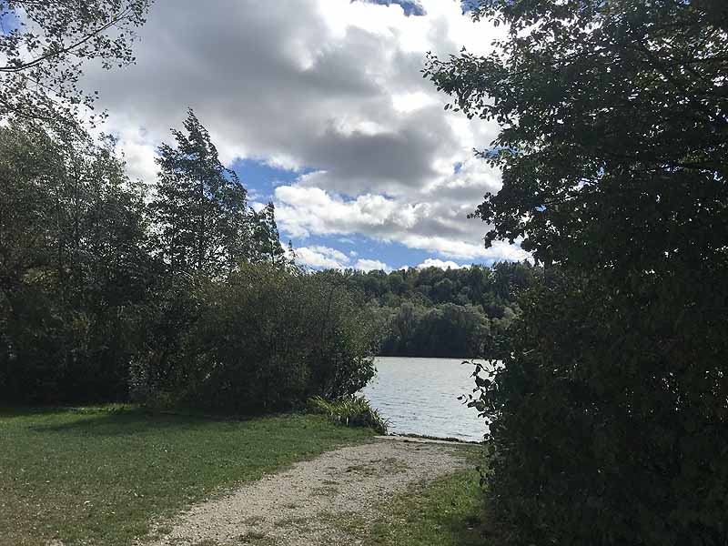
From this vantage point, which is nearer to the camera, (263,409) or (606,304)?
(606,304)

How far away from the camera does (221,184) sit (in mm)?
27000

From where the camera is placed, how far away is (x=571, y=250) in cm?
434

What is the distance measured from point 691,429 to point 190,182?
25505 millimetres

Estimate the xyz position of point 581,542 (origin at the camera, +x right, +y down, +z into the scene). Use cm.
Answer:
(159, 198, 419)

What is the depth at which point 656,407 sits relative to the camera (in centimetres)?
396

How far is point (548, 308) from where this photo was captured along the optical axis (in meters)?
5.17

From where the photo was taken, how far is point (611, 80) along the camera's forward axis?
4395 millimetres

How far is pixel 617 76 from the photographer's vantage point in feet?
14.6

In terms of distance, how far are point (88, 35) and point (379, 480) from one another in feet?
27.2

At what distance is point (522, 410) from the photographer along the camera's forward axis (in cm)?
459

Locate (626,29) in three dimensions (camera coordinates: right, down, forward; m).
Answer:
(1.98, -1.84, 4.32)

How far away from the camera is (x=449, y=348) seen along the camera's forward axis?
66250 mm

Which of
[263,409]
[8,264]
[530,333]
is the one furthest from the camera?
[8,264]

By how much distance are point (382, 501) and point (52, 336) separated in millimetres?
18235

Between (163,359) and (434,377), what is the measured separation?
23.9m

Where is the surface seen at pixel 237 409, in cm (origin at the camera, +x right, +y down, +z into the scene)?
(-434, 471, 1970)

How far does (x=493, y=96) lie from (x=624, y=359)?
2.53 metres

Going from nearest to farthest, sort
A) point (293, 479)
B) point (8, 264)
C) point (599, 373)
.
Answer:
point (599, 373), point (293, 479), point (8, 264)

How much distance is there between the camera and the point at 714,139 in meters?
4.28

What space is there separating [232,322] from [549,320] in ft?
53.6

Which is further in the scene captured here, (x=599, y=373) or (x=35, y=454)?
(x=35, y=454)

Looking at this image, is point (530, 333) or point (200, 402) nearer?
point (530, 333)
